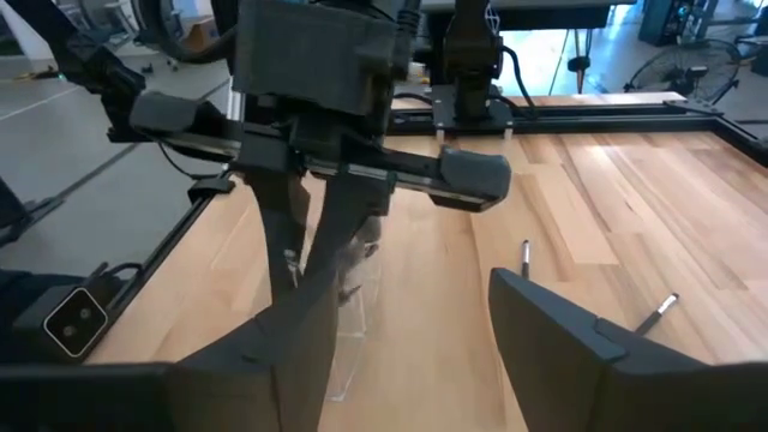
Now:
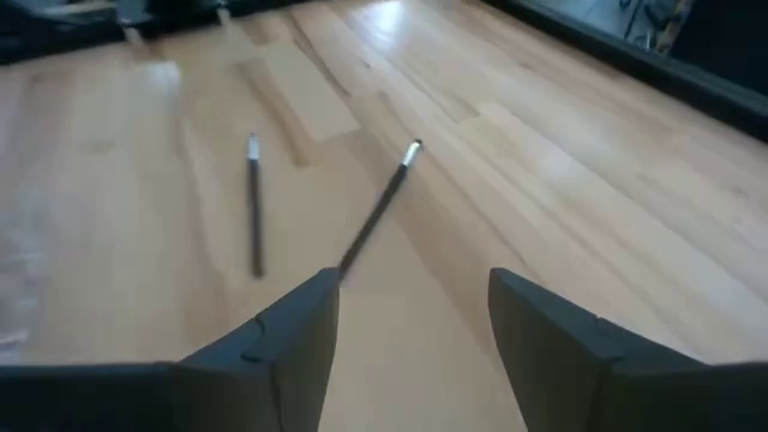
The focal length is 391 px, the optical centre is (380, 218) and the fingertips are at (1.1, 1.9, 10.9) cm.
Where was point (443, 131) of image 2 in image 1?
[702, 292]
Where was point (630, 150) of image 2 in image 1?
out of view
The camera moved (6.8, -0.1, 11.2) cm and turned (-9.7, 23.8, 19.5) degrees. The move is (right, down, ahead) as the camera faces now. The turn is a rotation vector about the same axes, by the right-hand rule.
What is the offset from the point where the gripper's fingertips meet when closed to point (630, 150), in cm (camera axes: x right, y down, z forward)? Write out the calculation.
In image 1: out of view, so can't triangulate
Depth by eye: about 28.8 cm
Right of the camera: about 18.6 cm
Down from the camera: about -5.1 cm
From the fingertips = (right, down, depth) - fingertips = (18.6, -5.1, 28.8) - (1.1, 1.9, 10.9) = (17.5, -7.0, 17.9) cm
Between the fingers? no
